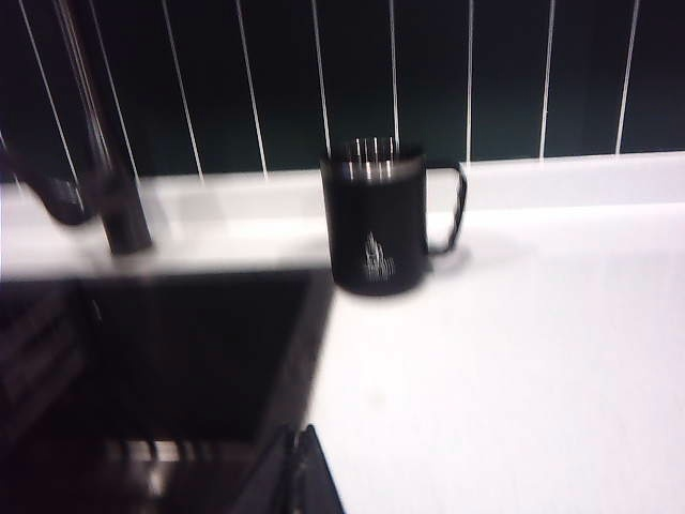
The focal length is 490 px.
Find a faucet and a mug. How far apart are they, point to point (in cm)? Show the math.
Faucet: at (105, 192), depth ≈ 47.2 cm
Mug: at (375, 181), depth ≈ 36.4 cm
Gap across the image ≈ 25.5 cm
Depth gap = 47.2 - 36.4 = 10.8 cm
Distance = sqrt(gap across the image^2 + depth gap^2) = sqrt(25.5^2 + 10.8^2) = 27.7 cm
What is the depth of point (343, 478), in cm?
24.5
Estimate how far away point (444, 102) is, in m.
0.51
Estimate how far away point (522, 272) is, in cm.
41.8
